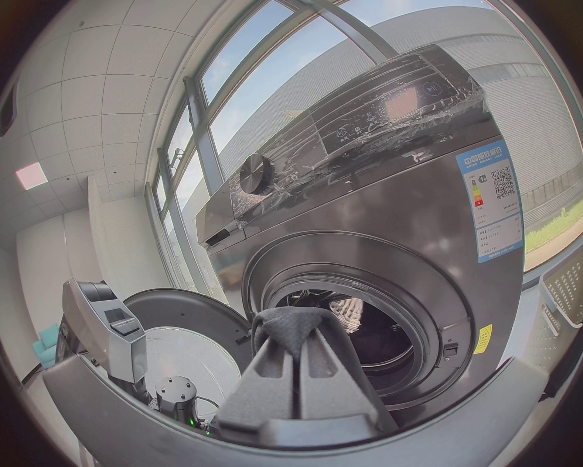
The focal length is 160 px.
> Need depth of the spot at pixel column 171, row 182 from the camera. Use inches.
Looks like 86.0 in.
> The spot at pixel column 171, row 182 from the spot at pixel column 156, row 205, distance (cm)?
Somewhere around 129.5 cm.
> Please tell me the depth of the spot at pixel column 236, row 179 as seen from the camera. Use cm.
Approximately 26.4 cm.
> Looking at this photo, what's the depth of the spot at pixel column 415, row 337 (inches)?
The depth is 6.0 in.
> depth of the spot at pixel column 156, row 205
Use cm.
289.7 cm or so.
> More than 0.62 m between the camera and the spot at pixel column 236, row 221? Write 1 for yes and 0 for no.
0
